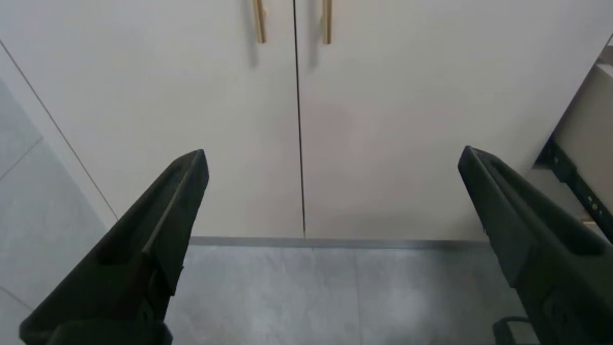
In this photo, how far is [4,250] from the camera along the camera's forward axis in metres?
0.475

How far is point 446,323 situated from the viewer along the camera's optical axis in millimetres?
675

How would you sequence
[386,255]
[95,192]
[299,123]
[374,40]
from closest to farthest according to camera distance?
[374,40], [299,123], [95,192], [386,255]

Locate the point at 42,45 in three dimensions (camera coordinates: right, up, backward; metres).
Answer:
(-0.324, 0.157, -0.421)

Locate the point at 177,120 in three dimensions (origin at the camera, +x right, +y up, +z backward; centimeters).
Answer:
(-18.7, 7.5, -49.6)

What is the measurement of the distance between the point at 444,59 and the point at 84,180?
60.3 centimetres

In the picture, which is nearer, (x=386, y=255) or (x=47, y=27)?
(x=47, y=27)

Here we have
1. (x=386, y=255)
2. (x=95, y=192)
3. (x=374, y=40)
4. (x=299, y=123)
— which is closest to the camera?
(x=374, y=40)

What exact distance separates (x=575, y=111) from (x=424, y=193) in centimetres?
24.2

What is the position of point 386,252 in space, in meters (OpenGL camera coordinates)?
(0.188, -0.186, -0.794)

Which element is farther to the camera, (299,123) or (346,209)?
(346,209)

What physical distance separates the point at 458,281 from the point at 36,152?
815 millimetres

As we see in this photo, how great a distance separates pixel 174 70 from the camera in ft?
1.443

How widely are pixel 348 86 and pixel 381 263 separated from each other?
47.3 cm

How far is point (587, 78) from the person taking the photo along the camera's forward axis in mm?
442

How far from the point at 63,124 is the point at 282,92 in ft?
1.093

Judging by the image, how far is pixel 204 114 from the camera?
0.486m

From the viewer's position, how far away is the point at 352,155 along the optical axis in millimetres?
535

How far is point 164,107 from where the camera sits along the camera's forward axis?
479 millimetres

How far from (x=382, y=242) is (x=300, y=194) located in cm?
29.4

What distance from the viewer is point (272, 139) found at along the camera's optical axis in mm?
516

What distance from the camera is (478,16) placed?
1.243 ft

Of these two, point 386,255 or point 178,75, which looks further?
point 386,255
